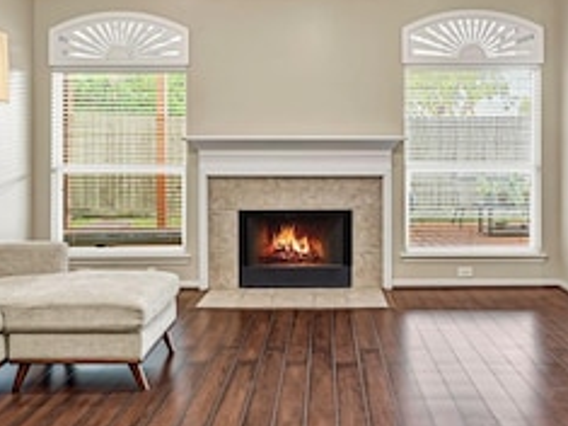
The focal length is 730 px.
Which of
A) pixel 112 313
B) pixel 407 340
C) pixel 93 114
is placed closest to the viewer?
pixel 112 313

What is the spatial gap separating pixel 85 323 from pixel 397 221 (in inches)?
131

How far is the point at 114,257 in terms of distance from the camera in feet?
21.0

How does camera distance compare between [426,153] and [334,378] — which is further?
[426,153]

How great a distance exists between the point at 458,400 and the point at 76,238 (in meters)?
3.83

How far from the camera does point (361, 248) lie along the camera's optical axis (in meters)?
6.41

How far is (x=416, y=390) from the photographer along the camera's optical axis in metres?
3.93

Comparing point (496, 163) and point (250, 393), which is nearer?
point (250, 393)

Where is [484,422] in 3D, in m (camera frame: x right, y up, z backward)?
(0.91, -0.94, -3.52)

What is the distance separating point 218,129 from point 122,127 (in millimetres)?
851

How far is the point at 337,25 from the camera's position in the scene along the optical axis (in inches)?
244

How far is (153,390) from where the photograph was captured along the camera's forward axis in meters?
3.92

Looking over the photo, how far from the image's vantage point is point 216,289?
639 centimetres

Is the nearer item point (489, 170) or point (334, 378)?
point (334, 378)

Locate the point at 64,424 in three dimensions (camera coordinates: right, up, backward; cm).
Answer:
(-101, -96, -347)

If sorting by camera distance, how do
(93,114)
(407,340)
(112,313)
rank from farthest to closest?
1. (93,114)
2. (407,340)
3. (112,313)

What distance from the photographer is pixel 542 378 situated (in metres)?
4.12

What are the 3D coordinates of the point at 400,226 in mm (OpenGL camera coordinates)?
(999, -93, -6448)

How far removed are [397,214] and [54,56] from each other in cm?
328

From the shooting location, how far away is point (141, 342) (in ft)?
12.7

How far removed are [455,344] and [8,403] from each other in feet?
8.73

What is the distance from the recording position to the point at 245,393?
3.89 meters

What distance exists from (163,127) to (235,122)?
2.09 feet
